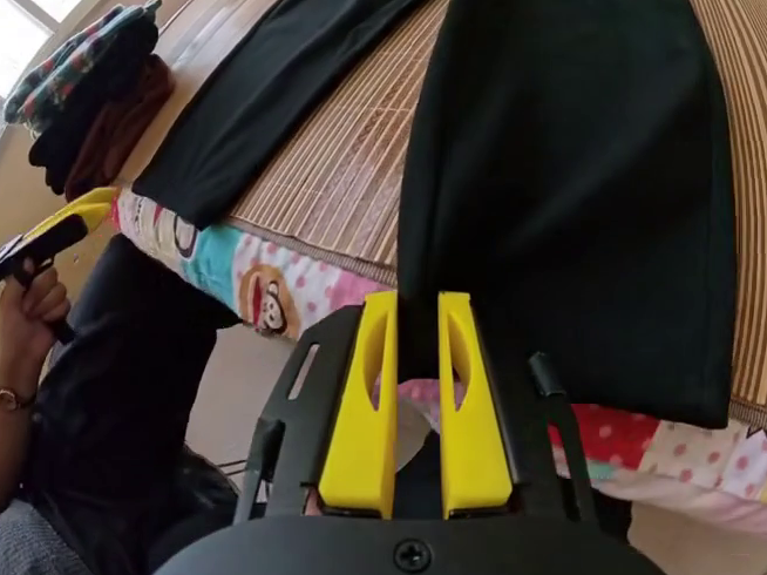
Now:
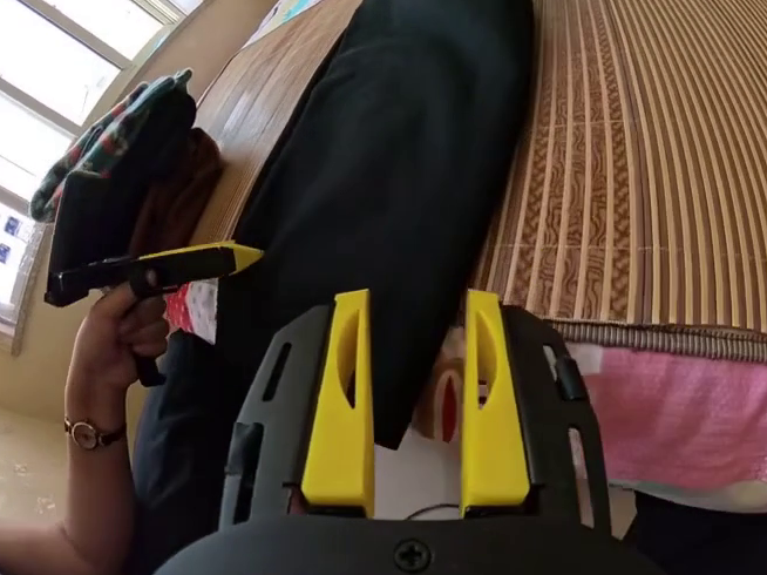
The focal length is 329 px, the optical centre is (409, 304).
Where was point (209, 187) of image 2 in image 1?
[155, 108]
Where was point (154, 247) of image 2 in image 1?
[100, 155]
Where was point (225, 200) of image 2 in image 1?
[164, 123]
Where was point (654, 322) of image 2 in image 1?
[374, 259]
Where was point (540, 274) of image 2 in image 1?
[324, 216]
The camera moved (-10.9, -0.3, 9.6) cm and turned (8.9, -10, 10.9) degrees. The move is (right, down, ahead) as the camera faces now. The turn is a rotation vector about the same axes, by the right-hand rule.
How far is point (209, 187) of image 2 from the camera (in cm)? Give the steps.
Same point in image 1: (155, 108)
Lens distortion: too large to triangulate
Depth ≈ 49.2 cm
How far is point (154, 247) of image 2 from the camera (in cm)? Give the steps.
Same point in image 1: (100, 155)
Lens distortion: too large to triangulate
Depth ≈ 45.7 cm
